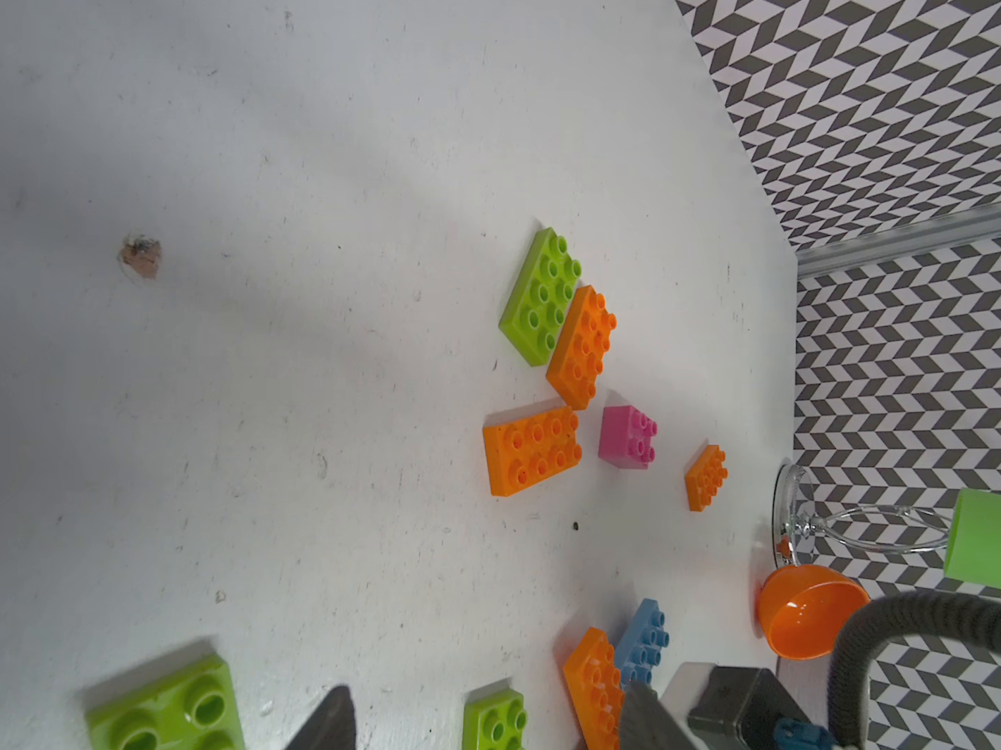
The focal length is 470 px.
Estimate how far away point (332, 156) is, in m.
0.17
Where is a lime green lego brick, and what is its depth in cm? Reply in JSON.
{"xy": [168, 742], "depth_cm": 12.5}
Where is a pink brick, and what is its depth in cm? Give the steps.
Pixel: (629, 428)
Opposite edges: (601, 434), (652, 440)
Apparent span = √((652 − 601)² + (440 − 434)²) = 51 px
Actual span ≈ 3.2 cm
Depth = focal length × actual span / apparent span = 470 × 3.2 / 51 = 29.5 cm
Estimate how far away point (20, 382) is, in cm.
11.4
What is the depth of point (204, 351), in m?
0.14
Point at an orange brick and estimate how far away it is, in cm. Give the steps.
Pixel: (581, 346)
Opposite edges: (565, 402), (598, 294)
Apparent span = √((598 − 565)² + (402 − 294)²) = 113 px
Actual span ≈ 6.5 cm
Depth = focal length × actual span / apparent span = 470 × 6.5 / 113 = 27.0 cm
